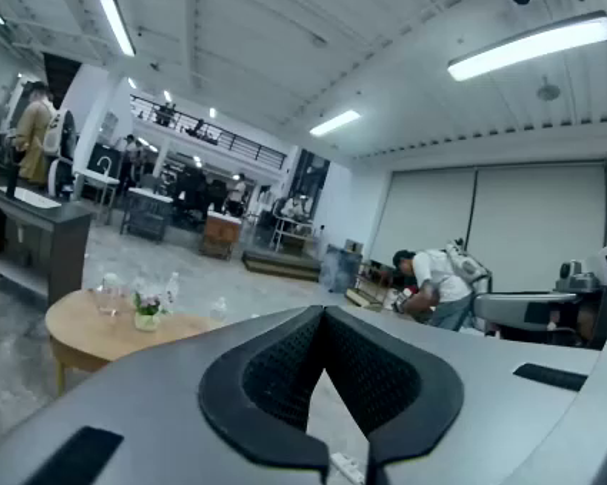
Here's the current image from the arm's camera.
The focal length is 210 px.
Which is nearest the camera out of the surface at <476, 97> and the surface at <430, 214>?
It looks like the surface at <476, 97> is nearer.

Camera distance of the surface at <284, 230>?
Looks like 502 centimetres.

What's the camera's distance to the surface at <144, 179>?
It's about 353 centimetres away.

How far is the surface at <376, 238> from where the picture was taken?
399 centimetres from the camera.

